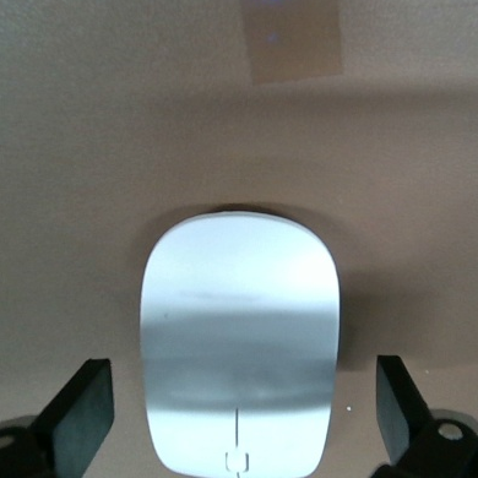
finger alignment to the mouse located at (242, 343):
0mm left / 16mm up.
